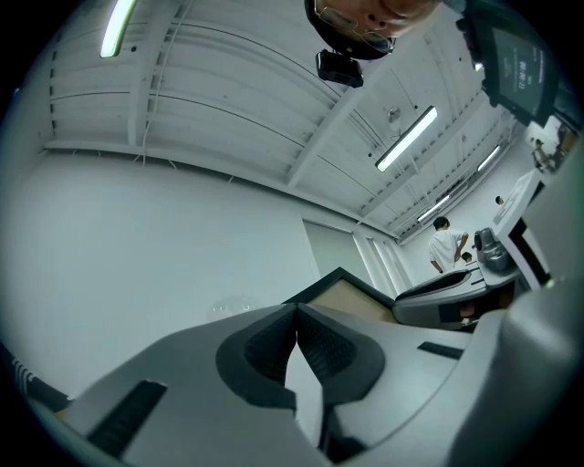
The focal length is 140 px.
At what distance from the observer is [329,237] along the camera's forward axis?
7.311 feet

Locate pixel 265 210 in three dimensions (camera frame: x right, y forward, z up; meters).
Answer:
(-0.313, 1.559, 0.275)

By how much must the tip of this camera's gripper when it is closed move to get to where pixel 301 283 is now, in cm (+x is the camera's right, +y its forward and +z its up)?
(7.0, 111.3, -40.1)

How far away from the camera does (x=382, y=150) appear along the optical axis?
66.16 inches

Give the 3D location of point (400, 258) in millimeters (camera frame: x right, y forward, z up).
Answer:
(3090, 3357, -713)

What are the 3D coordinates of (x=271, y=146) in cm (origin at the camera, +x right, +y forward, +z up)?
(-25.6, 145.9, 104.1)

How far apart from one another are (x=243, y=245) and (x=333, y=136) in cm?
163.9

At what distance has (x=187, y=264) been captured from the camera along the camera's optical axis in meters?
0.803

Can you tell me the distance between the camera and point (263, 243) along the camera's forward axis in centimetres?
126.7

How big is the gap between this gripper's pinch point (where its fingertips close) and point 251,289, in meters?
0.970

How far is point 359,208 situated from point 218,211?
2.676 m

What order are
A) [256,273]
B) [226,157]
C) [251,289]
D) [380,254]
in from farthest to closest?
1. [380,254]
2. [226,157]
3. [256,273]
4. [251,289]

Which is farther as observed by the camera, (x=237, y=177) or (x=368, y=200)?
(x=368, y=200)

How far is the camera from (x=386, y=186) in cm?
233.3

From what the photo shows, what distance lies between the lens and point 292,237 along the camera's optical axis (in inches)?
59.95

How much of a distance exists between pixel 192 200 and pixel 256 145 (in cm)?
93.5

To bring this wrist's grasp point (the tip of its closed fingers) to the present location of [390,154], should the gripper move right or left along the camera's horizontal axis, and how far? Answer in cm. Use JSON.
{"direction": "right", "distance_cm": 122.9}

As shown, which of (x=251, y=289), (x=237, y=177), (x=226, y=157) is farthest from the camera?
(x=237, y=177)

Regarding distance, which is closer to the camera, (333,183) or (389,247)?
(333,183)

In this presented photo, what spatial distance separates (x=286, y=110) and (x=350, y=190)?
1.643m

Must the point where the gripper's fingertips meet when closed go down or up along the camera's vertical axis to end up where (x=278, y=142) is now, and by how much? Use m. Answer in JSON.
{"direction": "up", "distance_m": 1.129}

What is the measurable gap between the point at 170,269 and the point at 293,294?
94.4cm

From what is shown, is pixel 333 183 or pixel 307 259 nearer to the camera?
pixel 307 259

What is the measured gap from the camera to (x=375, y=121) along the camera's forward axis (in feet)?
4.297

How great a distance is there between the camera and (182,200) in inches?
40.95

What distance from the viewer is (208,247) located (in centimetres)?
95.5

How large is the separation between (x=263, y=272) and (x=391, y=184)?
9.141ft
